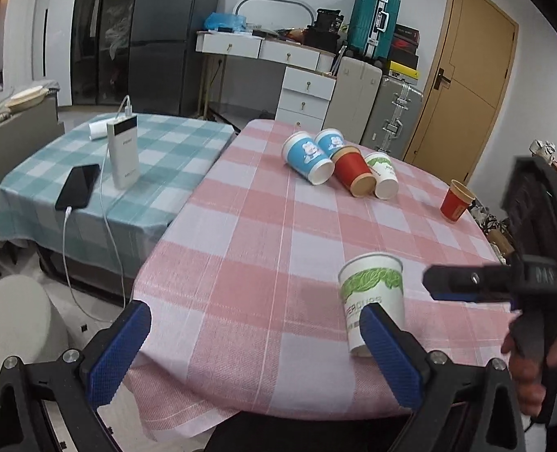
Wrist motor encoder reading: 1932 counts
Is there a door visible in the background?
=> Yes, there is.
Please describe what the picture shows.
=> The picture shows a room in which several cans rest on a table with a pink checked covering, with a second covered table to the left and the blue fingers of a gripper in the foreground.
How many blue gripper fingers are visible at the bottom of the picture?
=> Two blue fingers.
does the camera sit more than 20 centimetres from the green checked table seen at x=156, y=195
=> Yes.
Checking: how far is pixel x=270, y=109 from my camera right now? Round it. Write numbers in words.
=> Two hundred twenty-five centimetres.
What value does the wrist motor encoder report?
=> The wrist motor encoder reports 1932 counts.
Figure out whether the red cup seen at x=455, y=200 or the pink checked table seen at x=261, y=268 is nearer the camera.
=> The pink checked table.
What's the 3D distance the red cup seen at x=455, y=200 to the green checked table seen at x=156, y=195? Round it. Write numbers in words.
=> Sixty-eight centimetres.
